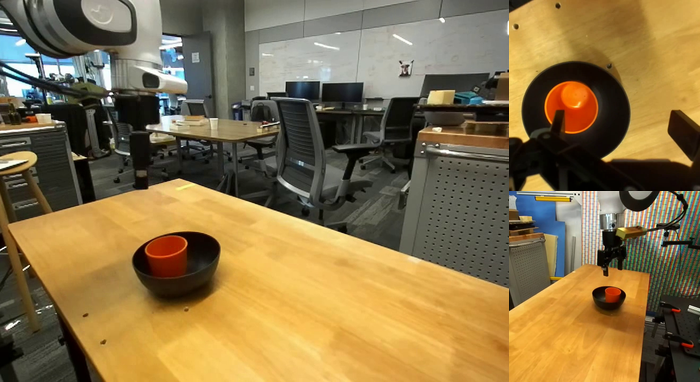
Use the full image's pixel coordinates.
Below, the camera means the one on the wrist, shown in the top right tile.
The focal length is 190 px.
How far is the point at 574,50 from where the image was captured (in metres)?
0.339

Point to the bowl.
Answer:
(613, 106)

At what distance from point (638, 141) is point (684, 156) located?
0.325ft

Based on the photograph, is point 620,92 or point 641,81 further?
point 641,81

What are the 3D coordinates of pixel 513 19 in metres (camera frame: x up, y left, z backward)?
(0.129, 0.155, -0.317)

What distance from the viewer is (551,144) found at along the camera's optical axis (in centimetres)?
10.4

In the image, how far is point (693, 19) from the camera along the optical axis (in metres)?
0.339

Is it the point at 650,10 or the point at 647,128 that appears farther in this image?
the point at 647,128

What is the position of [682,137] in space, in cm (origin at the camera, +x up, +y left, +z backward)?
(-3.0, -5.5, -14.7)

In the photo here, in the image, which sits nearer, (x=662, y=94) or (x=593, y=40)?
(x=593, y=40)

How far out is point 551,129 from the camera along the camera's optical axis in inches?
4.81

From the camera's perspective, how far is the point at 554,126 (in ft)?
0.412

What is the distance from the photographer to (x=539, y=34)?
0.327 meters

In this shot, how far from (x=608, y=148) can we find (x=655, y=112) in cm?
11.7

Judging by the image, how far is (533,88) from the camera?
29.6cm

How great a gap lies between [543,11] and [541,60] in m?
0.082

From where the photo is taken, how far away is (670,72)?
361 mm

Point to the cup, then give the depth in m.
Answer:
[578, 106], 0.356 m
